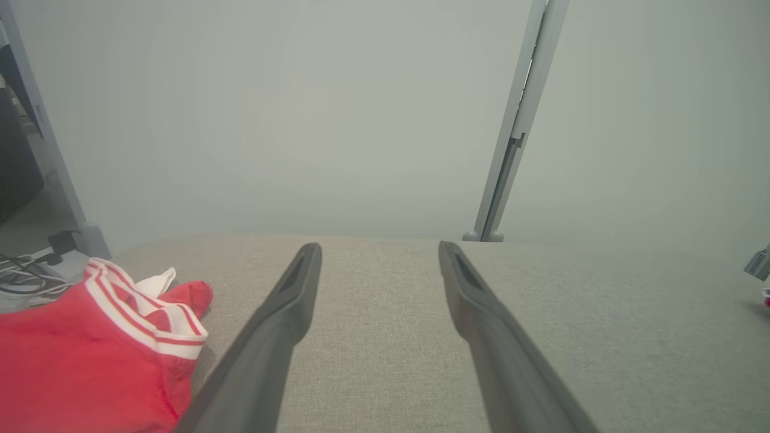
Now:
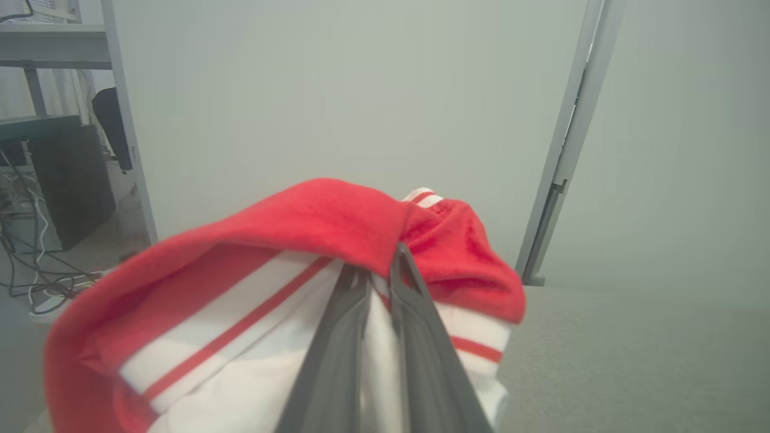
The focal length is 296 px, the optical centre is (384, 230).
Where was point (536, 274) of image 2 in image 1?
[495, 232]
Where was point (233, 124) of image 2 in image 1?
[155, 75]
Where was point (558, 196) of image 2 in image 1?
[516, 151]
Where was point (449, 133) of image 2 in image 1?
[403, 83]
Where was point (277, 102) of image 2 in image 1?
[204, 47]
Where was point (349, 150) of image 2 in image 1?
[294, 103]
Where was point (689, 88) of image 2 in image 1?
[645, 36]
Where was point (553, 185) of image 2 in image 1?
[512, 140]
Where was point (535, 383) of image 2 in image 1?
hidden
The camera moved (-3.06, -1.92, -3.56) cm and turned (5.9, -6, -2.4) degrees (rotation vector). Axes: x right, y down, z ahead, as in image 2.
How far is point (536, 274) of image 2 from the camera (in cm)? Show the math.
In image 1: (495, 232)
Lens distortion: small
Without the rotation = (495, 232) rotated by (-5.9, 6, 2.4) degrees = (532, 269)
Shift in y = 269 - 274 = -5 px, too small to triangulate
Depth ≈ 81.6 cm
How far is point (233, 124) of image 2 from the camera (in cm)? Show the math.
In image 1: (155, 75)
Lens distortion: too large to triangulate
Depth ≈ 67.0 cm
